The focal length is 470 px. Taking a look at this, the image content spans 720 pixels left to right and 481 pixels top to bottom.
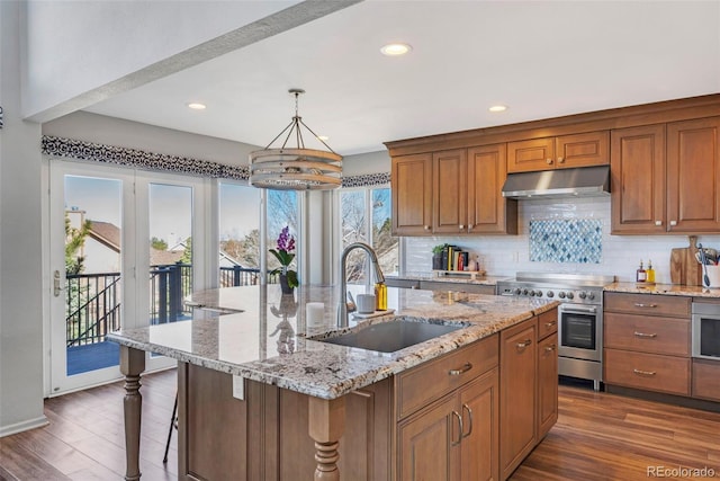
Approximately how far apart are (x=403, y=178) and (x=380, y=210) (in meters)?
0.84

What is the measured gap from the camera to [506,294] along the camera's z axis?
14.8 ft

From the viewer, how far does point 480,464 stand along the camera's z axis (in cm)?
213

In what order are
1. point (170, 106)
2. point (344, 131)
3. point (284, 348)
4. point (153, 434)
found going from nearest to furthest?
point (284, 348)
point (153, 434)
point (170, 106)
point (344, 131)

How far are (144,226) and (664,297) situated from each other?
4.68 m

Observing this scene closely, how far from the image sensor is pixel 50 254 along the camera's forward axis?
400 cm

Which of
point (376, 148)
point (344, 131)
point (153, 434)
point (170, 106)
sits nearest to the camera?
point (153, 434)

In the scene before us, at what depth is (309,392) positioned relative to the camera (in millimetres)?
1360

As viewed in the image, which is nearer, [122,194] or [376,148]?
[122,194]

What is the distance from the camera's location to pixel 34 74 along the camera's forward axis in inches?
127

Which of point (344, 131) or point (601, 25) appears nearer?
point (601, 25)

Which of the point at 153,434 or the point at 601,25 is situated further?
the point at 153,434

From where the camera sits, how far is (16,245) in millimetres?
3297

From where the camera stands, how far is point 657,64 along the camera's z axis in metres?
3.05

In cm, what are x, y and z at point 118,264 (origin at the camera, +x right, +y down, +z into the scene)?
(-229, 22, 447)

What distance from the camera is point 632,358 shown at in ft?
12.8

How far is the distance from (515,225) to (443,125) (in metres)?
1.32

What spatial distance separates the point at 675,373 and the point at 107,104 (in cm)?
514

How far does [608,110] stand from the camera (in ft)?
13.6

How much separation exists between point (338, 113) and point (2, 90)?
250cm

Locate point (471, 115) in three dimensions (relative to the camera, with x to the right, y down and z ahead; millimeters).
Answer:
(1037, -1157, 4359)

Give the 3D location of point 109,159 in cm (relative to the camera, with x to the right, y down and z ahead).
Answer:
(-228, -74, 428)

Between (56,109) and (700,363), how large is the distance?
4981 millimetres
